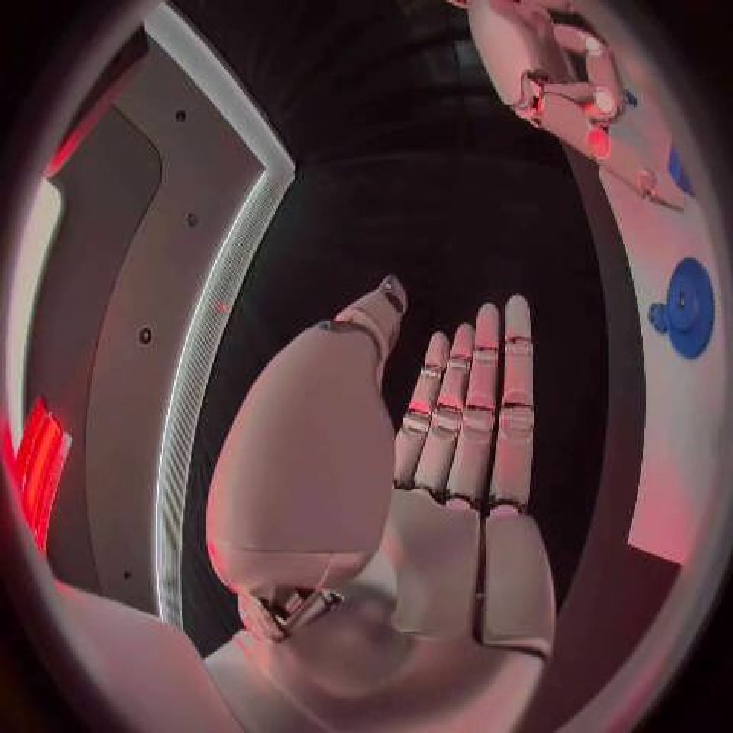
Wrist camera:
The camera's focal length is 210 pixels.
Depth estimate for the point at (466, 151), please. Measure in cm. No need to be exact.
Roughly 69 cm from the viewpoint.
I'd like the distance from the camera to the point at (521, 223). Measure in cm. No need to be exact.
53 cm.
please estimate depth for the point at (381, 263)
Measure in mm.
It's roughly 725 mm from the lens.
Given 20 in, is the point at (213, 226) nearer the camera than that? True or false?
False
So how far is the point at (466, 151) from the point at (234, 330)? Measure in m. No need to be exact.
Around 1.41 m.
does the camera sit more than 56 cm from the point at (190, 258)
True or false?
True
